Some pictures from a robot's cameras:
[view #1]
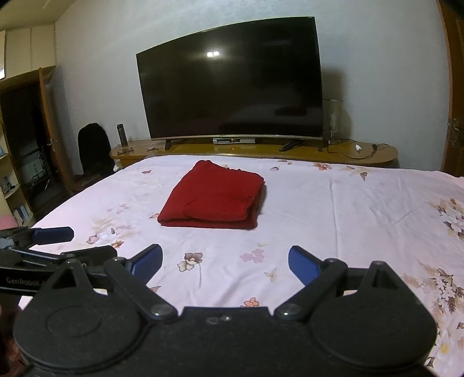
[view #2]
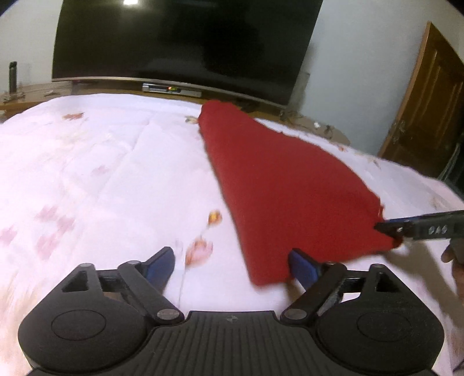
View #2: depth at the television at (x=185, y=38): 68.9 centimetres
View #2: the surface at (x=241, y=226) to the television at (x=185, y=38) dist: 87.1 centimetres
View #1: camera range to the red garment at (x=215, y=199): 48.7 centimetres
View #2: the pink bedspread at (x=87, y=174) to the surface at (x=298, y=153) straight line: 27.1 centimetres
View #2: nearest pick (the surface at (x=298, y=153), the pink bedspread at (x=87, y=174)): The pink bedspread at (x=87, y=174)
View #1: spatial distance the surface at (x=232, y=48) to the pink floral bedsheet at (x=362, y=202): 101.5 centimetres
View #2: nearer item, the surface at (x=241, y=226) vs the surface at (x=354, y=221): The surface at (x=241, y=226)
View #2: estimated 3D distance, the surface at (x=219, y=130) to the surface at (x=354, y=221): 21.4 centimetres
